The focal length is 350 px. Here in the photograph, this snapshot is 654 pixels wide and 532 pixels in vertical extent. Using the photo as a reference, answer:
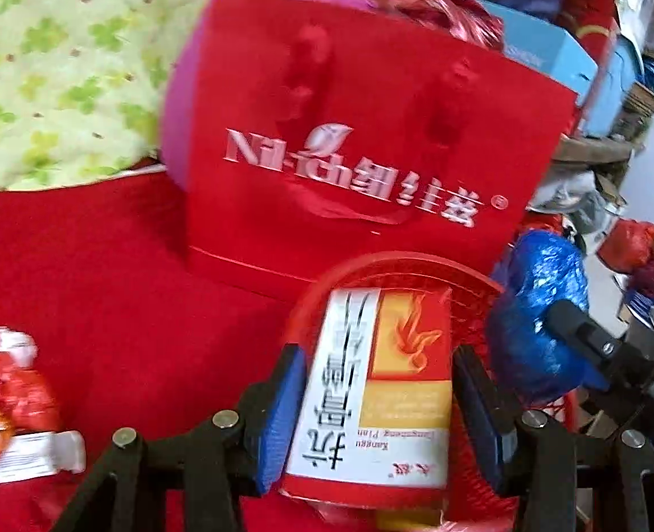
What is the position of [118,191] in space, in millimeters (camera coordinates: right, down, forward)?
(-391, -134, 555)

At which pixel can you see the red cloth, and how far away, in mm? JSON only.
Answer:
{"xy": [92, 282], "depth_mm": 382}

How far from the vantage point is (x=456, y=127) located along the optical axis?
0.265 m

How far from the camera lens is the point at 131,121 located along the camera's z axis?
68.0 centimetres

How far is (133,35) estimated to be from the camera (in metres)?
0.621

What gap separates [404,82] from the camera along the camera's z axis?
25.5cm

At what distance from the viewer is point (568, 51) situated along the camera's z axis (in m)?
0.366

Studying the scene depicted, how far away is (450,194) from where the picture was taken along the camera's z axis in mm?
309

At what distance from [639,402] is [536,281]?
0.404ft

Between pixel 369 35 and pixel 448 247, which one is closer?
pixel 369 35

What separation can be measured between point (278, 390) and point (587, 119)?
2.832 ft

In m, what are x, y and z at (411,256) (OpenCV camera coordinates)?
(0.073, -0.008, 0.297)

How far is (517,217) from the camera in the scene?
1.003ft

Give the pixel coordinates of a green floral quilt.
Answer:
(63, 14)

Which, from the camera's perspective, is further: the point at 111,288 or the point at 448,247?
the point at 111,288

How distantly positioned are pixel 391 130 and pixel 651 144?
2.191 meters

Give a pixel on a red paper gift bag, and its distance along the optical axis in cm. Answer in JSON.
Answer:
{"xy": [371, 145], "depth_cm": 29.7}

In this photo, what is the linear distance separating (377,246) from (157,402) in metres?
0.272

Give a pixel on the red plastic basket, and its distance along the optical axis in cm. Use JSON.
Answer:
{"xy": [467, 282], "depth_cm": 30.7}

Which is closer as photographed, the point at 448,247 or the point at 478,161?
the point at 478,161

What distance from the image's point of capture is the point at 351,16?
0.228 m
